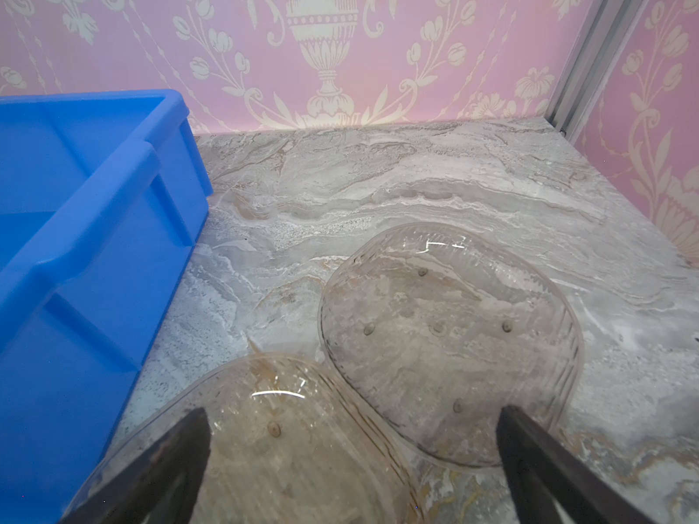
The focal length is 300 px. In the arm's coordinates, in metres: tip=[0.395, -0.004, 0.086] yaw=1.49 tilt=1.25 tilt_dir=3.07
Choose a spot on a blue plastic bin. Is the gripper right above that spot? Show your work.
Blue plastic bin: pixel (51, 359)
Where the gripper would land: (355, 475)
Error right in the picture ≈ -0.124 m
Error up in the picture ≈ 0.028 m
Picture right, in the arm's axes = (cos(yaw), sin(yaw)) = (cos(1.49), sin(1.49)) = (0.081, 0.997)
Picture up, in the arm's axes = (-sin(yaw), cos(yaw)) = (-0.997, 0.081)
Move = error right × picture right + error up × picture up = -0.124 × (0.081, 0.997) + 0.028 × (-0.997, 0.081) = (-0.038, -0.121) m
New position = tip + move = (0.395, -0.004) + (-0.038, -0.121) = (0.357, -0.125) m
Distance to move = √((-0.038)² + (-0.121)²) = 0.127 m
Lined up (within 0.02 m)? 0.127 ≥ 0.02, so no
